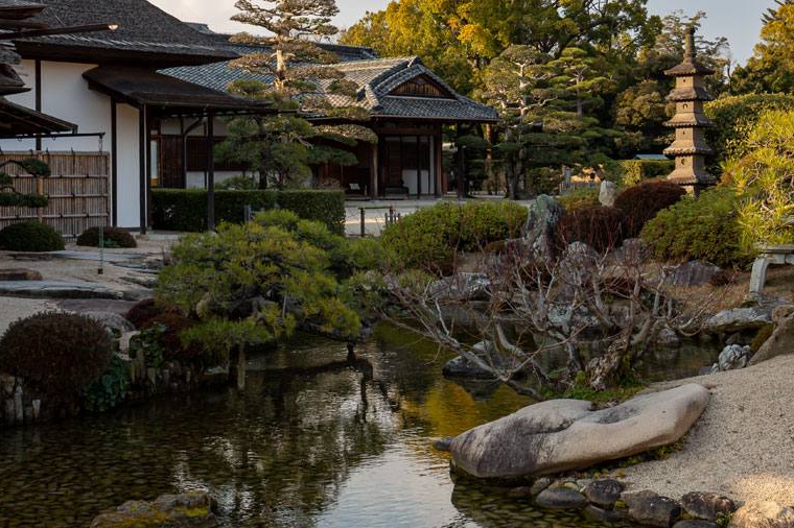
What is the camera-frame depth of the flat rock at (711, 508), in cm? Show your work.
Edges: (680, 502), (735, 509)
Physical size across the view: about 36.8 cm
Size in the image = sqrt((735 - 680)^2 + (509 - 502)^2) = 55 px
Focal length: about 1020 px
Depth = focal length * physical size / size in the image = 1020 * 36.8 / 55 = 682.5 cm
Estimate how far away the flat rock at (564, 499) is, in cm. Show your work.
Edges: (534, 498), (586, 498)
Physical size across the view: about 36.0 cm
Size in the image = 586 - 534 = 52 px
Depth = focal length * physical size / size in the image = 1020 * 36.0 / 52 = 706.2 cm
